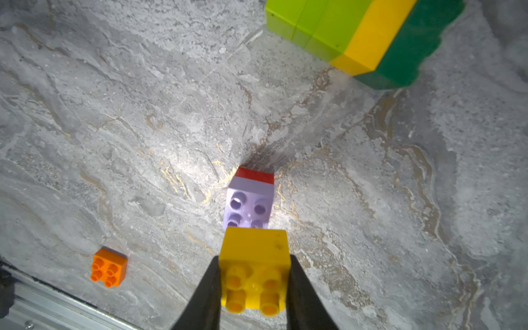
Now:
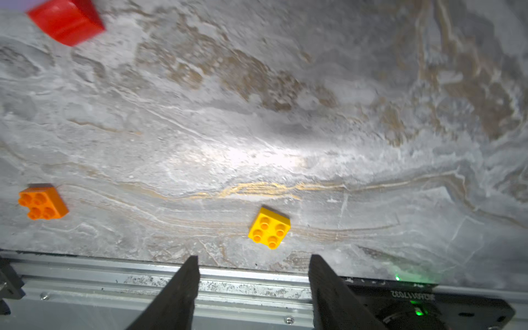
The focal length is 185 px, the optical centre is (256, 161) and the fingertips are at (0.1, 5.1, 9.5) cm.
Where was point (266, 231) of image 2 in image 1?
out of view
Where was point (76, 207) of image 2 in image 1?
[134, 279]
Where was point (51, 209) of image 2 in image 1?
[115, 279]
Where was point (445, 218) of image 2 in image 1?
out of view
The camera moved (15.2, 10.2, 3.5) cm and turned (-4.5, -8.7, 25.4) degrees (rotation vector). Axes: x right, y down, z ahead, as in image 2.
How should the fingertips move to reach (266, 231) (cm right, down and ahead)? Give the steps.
Same point in image 1: out of view, so can't triangulate
Estimated depth ≈ 17.8 cm
Right of the camera ≈ 1.0 cm
Down from the camera ≈ 6.3 cm
Offset = (right, down, depth) - fingertips = (1.0, 6.3, 17.8) - (0.1, 5.1, 9.5) = (0.9, 1.2, 8.3) cm
Between the fingers? no
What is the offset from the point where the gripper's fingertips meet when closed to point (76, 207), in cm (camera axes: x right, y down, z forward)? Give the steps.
Same point in image 1: (134, 279)
Lens distortion: small
Without the rotation = (134, 279) rotated by (4.5, 8.7, -25.4) degrees = (226, 284)
Shift in x = 226 - 76 = 150 px
Pixels from centre = 226 - 256 = -30 px
Depth = (focal length · move right - pixels from centre · move ahead) / shift = (185 · 15.2 - (-30) · 3.5) / 150 = (2812 - (-105)) / 150 = 2917 / 150 = 19.4 cm
Right of the camera ≈ -19.0 cm
Down from the camera ≈ 4.6 cm
Offset = (right, down, depth) - fingertips = (-19.0, 4.6, 19.4) - (0.1, 5.1, 9.5) = (-19.1, -0.5, 9.9) cm
Between the fingers? no
